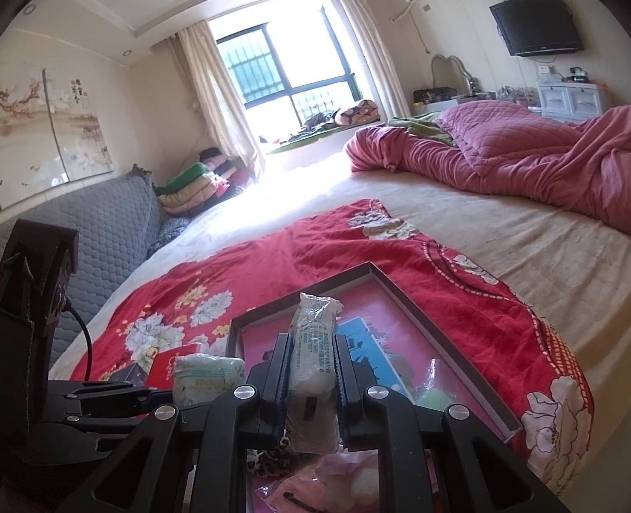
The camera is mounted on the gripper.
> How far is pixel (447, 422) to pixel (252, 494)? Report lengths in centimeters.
20 centimeters
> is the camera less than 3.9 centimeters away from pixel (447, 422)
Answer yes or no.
No
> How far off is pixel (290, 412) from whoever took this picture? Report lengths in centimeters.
9 centimeters
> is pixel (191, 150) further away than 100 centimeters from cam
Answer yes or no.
Yes
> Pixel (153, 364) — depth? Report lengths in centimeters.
24 centimeters
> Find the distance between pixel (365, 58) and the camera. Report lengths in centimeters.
239 centimeters
